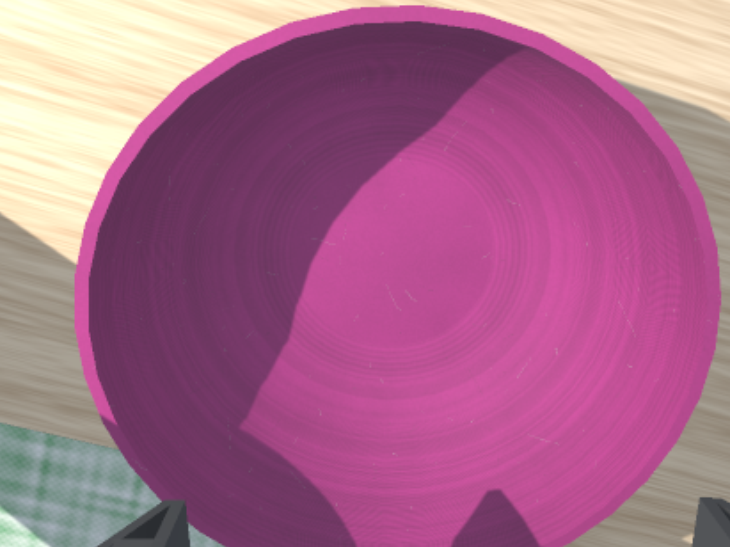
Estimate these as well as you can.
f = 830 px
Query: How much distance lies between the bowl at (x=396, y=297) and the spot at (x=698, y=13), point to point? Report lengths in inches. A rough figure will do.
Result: Approx. 4 inches
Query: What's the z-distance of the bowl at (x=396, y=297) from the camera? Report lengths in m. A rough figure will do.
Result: Approx. 0.24 metres
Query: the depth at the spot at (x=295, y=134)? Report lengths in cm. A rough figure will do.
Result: Approx. 21 centimetres
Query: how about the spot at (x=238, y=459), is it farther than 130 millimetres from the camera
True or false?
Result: True
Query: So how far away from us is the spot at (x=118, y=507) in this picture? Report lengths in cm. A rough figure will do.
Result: Approx. 27 centimetres
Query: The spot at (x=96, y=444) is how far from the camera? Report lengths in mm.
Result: Approx. 261 millimetres
